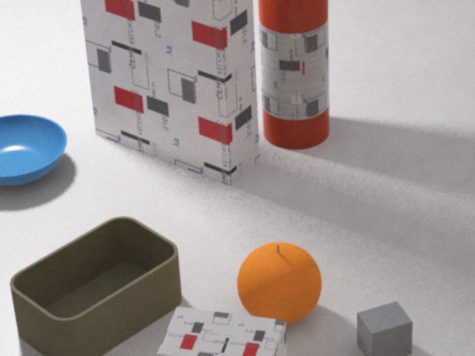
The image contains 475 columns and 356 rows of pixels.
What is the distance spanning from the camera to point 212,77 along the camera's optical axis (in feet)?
5.27

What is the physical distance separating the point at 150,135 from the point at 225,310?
0.29 metres

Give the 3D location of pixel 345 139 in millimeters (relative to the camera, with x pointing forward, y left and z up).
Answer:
(1742, -122, 44)

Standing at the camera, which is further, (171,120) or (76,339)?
(171,120)

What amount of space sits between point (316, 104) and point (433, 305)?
1.006 ft

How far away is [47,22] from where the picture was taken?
1991 mm

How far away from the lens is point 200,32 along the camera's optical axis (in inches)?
62.35

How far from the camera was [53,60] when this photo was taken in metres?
1.91

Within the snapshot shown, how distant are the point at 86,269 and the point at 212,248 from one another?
13.6 centimetres

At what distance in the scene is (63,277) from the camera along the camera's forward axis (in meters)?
1.52

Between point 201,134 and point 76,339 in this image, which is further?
point 201,134

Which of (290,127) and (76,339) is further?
(290,127)

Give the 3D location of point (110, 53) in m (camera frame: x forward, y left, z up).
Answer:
(1.686, 0.139, 0.136)

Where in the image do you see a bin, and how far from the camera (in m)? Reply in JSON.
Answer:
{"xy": [91, 282], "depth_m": 1.547}

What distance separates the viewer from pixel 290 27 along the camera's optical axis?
163.7cm

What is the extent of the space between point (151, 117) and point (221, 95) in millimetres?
118

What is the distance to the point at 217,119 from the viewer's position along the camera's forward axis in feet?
5.37

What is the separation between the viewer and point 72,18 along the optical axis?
1997mm
